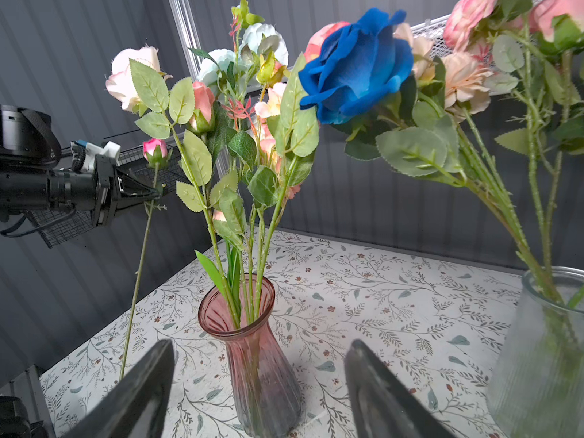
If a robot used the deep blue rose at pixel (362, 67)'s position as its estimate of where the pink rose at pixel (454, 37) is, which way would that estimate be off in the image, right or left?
left
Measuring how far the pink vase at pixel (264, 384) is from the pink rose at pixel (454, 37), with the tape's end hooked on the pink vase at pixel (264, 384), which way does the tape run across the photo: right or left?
right
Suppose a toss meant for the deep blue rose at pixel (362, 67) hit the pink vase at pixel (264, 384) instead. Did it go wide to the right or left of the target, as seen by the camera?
left
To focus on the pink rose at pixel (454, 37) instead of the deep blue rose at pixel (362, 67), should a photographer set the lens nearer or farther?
farther
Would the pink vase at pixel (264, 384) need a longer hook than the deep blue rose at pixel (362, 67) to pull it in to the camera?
yes
